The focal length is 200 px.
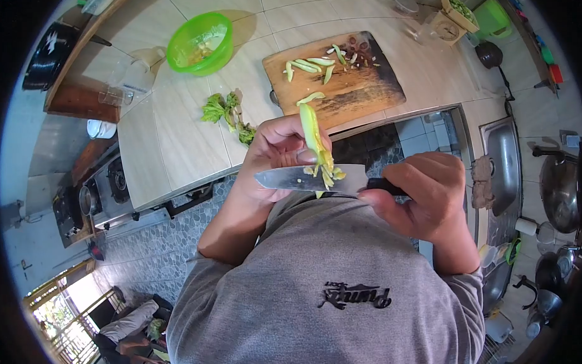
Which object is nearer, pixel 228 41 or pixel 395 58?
pixel 228 41

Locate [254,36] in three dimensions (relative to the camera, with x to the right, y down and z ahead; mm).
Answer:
(-124, -490, 512)

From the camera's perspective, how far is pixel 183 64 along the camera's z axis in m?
0.49

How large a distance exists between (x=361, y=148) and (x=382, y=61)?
3.066 feet

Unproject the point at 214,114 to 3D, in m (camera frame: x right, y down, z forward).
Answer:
(-0.232, -0.206, 0.533)

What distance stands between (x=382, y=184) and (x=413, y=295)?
0.421ft

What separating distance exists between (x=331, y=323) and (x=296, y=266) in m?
0.07

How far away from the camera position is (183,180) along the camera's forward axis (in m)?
0.56

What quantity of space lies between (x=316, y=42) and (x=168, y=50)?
18.64 inches

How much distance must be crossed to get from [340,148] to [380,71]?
88.0 centimetres

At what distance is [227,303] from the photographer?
0.17 meters

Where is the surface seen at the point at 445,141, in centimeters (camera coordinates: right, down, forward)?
(130.7, -34.7, 123.5)

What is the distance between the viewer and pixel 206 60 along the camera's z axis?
421 millimetres

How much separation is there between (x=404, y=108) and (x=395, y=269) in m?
0.53

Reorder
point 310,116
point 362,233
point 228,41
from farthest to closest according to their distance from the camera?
point 228,41 → point 362,233 → point 310,116

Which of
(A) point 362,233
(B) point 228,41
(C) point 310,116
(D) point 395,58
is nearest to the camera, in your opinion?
(C) point 310,116

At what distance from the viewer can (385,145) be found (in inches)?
52.96

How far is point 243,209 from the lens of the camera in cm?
24.5

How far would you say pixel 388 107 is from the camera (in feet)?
1.66

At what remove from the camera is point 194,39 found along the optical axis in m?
0.48

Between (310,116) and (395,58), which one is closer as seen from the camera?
(310,116)

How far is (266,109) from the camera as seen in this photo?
537 mm
